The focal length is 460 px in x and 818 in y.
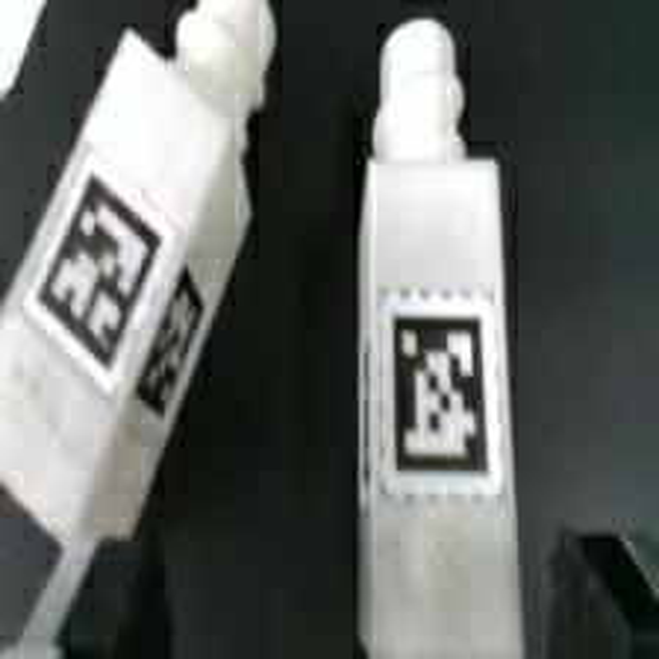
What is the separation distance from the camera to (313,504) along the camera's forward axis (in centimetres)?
12.6

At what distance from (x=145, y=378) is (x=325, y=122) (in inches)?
2.75

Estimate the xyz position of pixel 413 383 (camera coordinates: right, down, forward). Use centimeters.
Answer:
(1.7, 0.7, 10.2)

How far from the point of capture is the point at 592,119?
0.147 m

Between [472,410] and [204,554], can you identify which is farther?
[204,554]

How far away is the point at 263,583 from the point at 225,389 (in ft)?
0.104

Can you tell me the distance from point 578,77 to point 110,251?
5.53 inches

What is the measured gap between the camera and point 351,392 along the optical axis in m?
0.132

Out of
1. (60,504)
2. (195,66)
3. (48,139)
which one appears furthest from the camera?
(48,139)

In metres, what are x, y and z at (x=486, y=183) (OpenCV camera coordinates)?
(0.036, -0.019, 0.109)

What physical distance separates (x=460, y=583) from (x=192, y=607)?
69 millimetres

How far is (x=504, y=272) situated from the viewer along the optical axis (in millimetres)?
139

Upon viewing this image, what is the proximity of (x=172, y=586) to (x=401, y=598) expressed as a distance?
0.063m

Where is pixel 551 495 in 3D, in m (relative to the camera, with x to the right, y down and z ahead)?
(0.060, 0.027, 0.129)

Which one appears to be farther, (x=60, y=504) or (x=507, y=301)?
(x=507, y=301)

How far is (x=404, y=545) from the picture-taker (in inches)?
3.77

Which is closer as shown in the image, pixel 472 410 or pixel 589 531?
pixel 472 410

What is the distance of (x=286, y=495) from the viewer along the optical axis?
0.126 m

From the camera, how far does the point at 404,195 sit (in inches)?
4.26

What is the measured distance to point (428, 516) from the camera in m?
0.097

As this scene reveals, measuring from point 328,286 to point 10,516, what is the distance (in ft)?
0.302

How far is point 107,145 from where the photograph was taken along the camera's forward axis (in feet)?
0.355

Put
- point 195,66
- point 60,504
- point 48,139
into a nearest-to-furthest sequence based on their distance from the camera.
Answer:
point 60,504, point 195,66, point 48,139
